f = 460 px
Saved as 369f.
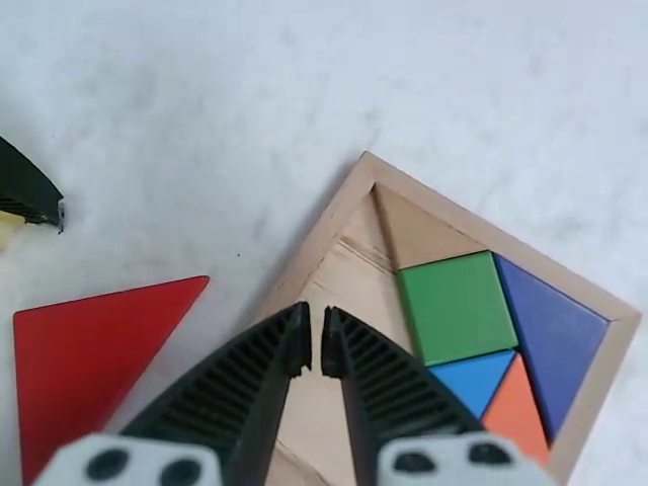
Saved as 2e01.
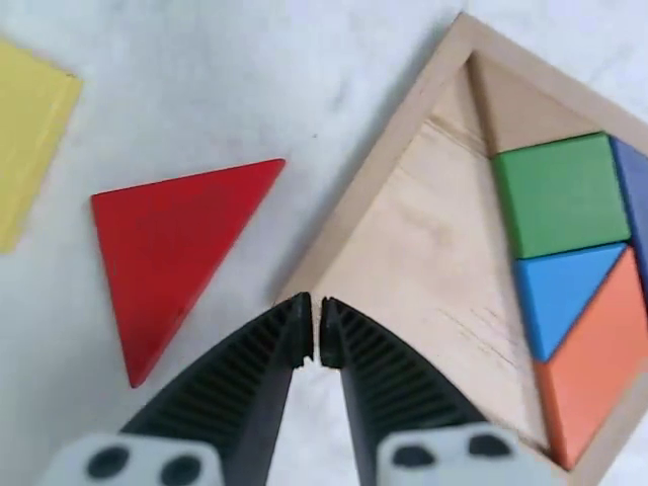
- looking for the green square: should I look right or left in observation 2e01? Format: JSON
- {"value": "right"}
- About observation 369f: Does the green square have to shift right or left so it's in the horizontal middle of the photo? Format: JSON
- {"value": "left"}
